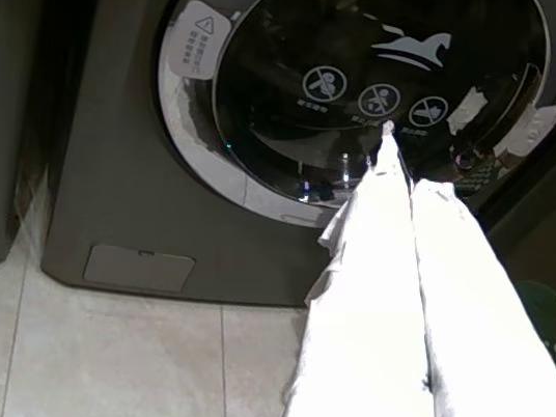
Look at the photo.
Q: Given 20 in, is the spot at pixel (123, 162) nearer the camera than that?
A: no
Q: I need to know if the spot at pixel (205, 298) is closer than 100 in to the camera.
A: yes
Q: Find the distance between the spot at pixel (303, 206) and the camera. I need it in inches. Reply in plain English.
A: From the lens, the spot at pixel (303, 206) is about 40.7 in away.
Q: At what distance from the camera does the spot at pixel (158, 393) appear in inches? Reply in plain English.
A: The distance from the camera to the spot at pixel (158, 393) is 43.9 in.
